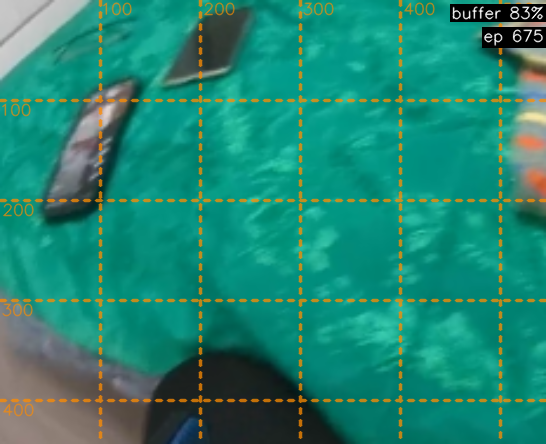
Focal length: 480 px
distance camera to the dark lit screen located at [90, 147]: 16.5 inches
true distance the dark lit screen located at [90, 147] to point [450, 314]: 13.6 inches
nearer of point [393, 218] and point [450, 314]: point [450, 314]
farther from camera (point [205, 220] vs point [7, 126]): point [7, 126]
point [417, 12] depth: 16.6 inches
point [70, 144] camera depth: 17.1 inches
